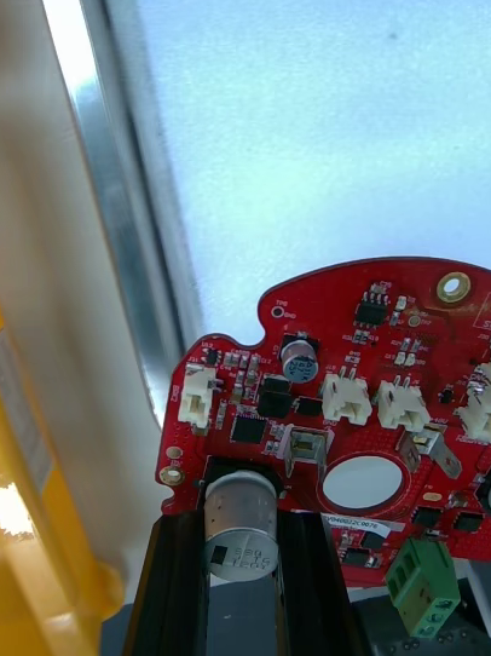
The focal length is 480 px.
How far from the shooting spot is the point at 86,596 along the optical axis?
21.8 cm

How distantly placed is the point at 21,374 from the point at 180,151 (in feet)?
0.405

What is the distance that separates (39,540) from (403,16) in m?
0.245

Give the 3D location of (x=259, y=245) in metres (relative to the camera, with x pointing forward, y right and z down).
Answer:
(0.208, 0.006, -0.037)

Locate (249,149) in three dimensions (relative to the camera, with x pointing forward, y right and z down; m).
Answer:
(0.192, 0.002, -0.073)

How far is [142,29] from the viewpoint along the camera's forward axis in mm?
171

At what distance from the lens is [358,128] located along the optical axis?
0.633 feet

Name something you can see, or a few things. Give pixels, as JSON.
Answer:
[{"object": "round red circuit board", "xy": [364, 437]}]

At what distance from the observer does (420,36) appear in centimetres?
18.2

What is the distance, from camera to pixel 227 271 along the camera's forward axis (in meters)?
0.211

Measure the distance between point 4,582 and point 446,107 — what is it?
12.74 inches

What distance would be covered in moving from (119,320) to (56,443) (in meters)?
0.076

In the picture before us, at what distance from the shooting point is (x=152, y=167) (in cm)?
19.0

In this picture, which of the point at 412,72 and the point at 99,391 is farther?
the point at 99,391

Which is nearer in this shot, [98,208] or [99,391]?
[98,208]

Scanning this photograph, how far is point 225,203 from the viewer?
0.199 meters

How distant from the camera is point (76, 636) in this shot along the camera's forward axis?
0.664ft
